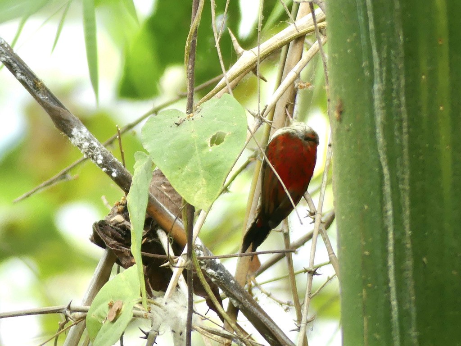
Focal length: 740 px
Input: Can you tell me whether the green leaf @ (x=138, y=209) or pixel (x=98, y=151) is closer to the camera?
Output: the green leaf @ (x=138, y=209)
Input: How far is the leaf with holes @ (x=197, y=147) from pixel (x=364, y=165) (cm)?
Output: 9.4 cm
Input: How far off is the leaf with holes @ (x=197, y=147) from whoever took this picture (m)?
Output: 0.407 m
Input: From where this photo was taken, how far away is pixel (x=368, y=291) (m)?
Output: 0.413 m
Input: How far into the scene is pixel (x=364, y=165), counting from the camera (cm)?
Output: 41.1 cm
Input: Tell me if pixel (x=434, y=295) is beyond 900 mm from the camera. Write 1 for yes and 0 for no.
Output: 0
